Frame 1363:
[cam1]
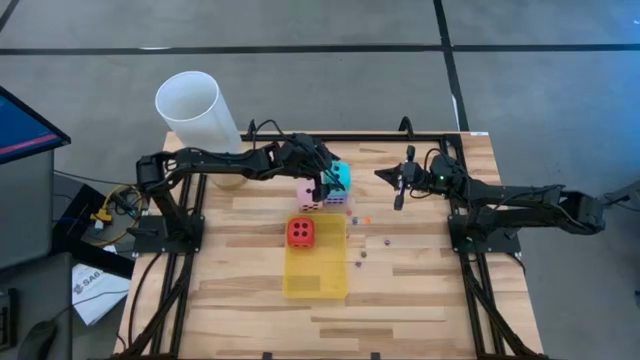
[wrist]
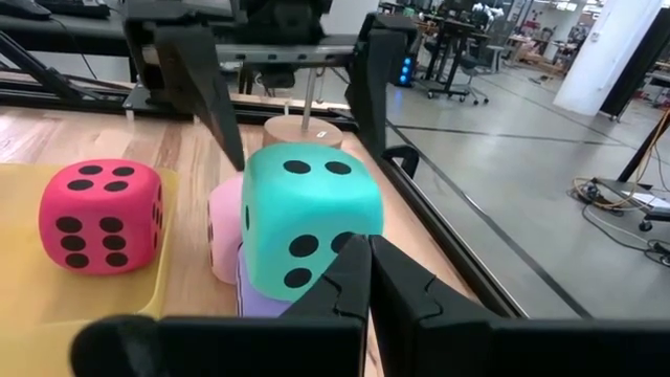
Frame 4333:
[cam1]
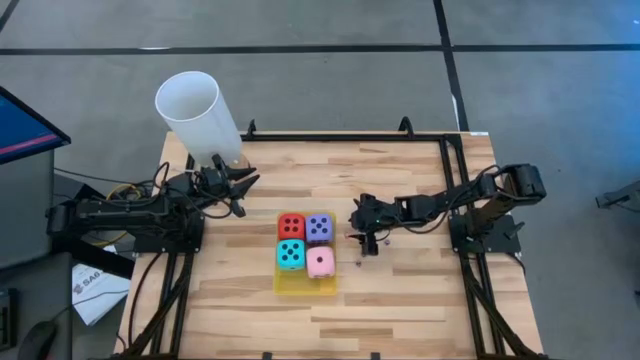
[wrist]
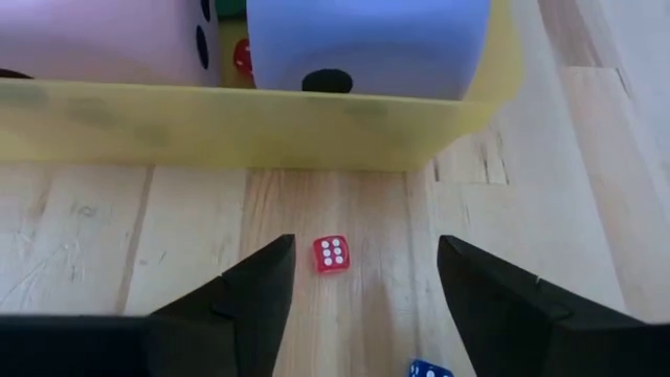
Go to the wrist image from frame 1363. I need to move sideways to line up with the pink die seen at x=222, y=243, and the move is 10.7 centimetres left.
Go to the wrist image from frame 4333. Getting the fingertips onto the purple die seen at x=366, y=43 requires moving 0.1 centimetres left, 6.1 centimetres up and 1.3 centimetres forward.
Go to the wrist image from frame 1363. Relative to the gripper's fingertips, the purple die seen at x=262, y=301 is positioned 6.0 centimetres left, 9.4 centimetres down and 9.0 centimetres forward.
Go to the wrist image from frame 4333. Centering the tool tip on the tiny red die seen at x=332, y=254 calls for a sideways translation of 1.2 centimetres left.
